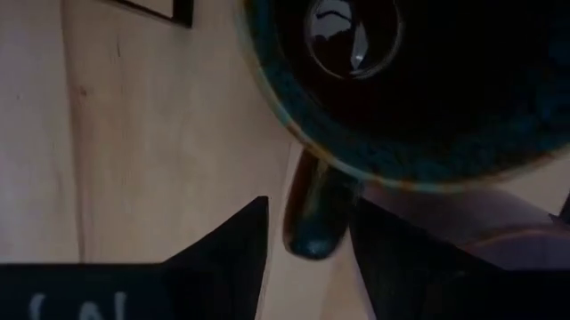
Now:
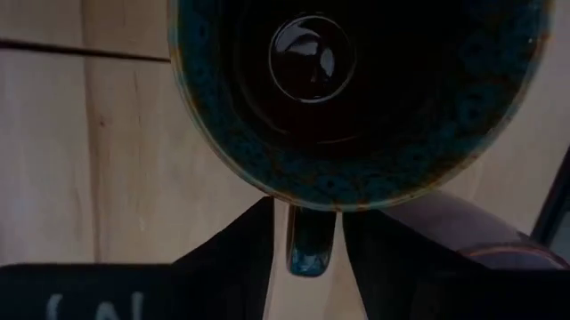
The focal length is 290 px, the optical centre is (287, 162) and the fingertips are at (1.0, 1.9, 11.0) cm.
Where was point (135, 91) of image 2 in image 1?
[118, 57]
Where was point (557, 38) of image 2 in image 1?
out of view
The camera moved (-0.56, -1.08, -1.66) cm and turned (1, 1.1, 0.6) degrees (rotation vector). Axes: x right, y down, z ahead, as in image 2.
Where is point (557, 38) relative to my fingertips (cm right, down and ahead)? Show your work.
Same point in image 1: out of view, so can't triangulate
Depth by eye ≈ 18.4 cm
Right of the camera ≈ 17.4 cm
Down from the camera ≈ -8.0 cm
From the fingertips = (right, down, depth) − fingertips = (17.4, -8.0, 18.4) − (1.0, 1.9, 11.0) = (16.4, -9.9, 7.4) cm
Between the fingers? no
